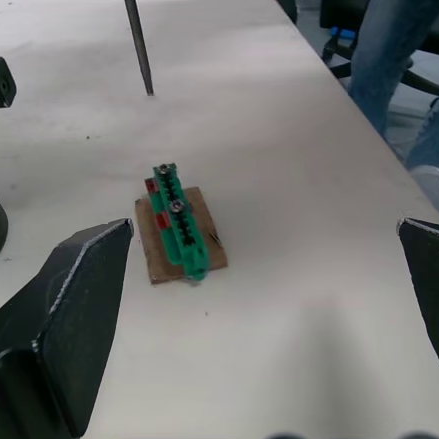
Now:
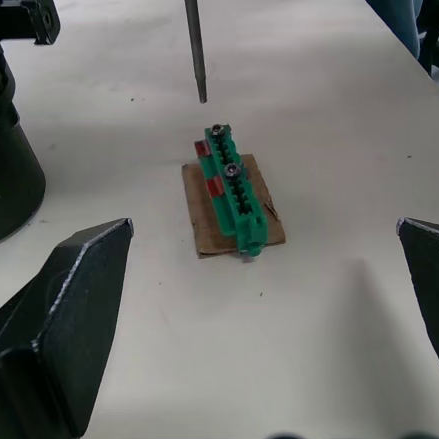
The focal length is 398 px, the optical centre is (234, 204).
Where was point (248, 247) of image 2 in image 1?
[194, 273]
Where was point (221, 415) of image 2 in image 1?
[172, 422]
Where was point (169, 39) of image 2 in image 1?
[121, 76]
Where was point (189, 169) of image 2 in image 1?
[141, 203]
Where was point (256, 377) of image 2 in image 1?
[202, 387]
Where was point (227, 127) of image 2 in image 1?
[173, 166]
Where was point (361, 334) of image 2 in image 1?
[292, 343]
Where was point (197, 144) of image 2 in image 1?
[147, 181]
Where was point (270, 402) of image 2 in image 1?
[214, 408]
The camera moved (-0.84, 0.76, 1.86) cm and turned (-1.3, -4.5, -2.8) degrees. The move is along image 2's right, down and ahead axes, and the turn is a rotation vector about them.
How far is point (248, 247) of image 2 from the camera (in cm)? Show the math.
Same point in image 1: (194, 273)
Lens distortion: small
With the camera's turn undone = (194, 273) rotated by (1.3, 4.5, 2.8) degrees = (222, 262)
Shift in x = 222 - 248 = -26 px
Pixels from centre = 222 - 234 = -12 px
Depth = (focal length * move right - pixels from centre * move ahead) / shift = (398 * (-0.84) - (-12) * 1.86) / (-26) = (-334.32 - (-22.32)) / (-26) = -312 / (-26) = 12.0 cm
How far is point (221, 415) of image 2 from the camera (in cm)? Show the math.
Same point in image 1: (172, 422)
Lens distortion: small
With the camera's turn undone = (172, 422) rotated by (1.3, 4.5, 2.8) degrees = (194, 406)
Shift in x = 194 - 221 = -27 px
Pixels from centre = 194 - 234 = -40 px
Depth = (focal length * move right - pixels from centre * move ahead) / shift = (398 * (-0.84) - (-40) * 1.86) / (-27) = (-334.32 - (-74.4)) / (-27) = -259.92 / (-27) = 9.6 cm
